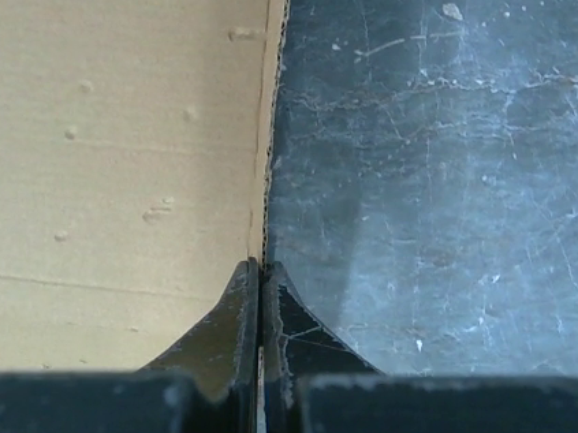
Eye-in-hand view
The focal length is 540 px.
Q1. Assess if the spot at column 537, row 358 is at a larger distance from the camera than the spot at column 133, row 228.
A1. Yes.

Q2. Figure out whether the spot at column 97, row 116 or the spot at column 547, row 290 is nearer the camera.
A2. The spot at column 97, row 116.

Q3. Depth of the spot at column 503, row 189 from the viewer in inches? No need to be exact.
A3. 10 inches.

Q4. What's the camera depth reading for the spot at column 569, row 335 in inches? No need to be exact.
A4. 10 inches.

